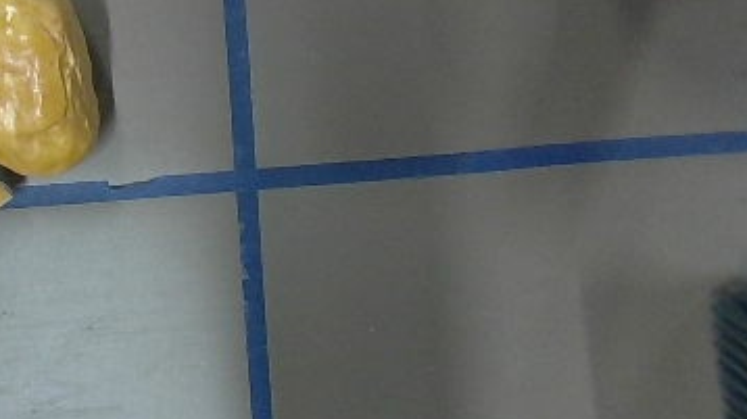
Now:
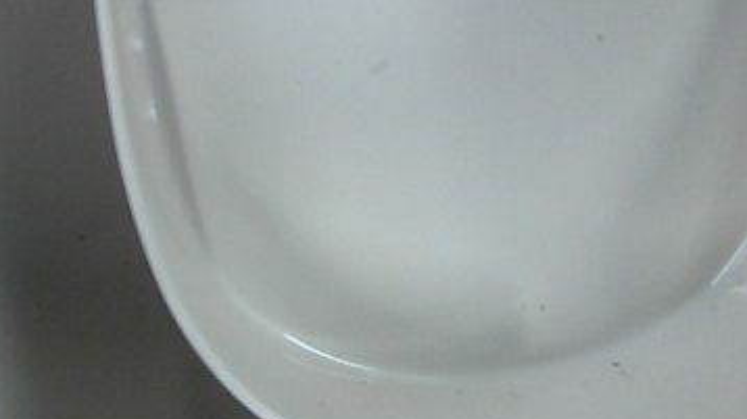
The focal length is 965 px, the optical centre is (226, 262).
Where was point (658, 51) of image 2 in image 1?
out of view
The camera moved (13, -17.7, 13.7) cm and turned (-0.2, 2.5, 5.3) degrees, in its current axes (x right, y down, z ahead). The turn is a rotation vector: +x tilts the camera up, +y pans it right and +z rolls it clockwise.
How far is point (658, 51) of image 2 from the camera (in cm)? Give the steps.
Match in image 1: out of view, so can't triangulate
Depth by eye ~ 29.3 cm
